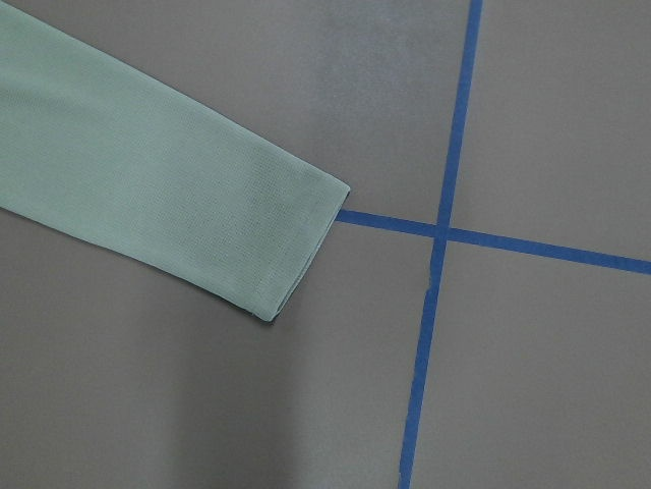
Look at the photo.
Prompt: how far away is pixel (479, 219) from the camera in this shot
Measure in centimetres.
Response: That's 36.8 centimetres.

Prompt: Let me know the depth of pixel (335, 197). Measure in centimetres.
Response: About 36.7 centimetres.

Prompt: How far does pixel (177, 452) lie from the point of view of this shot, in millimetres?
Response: Looks like 353 millimetres.

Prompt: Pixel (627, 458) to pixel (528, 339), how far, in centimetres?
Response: It's about 11.6 centimetres.

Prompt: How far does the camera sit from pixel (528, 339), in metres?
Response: 0.361 metres, roughly.

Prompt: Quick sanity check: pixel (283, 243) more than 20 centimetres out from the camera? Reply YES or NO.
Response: YES

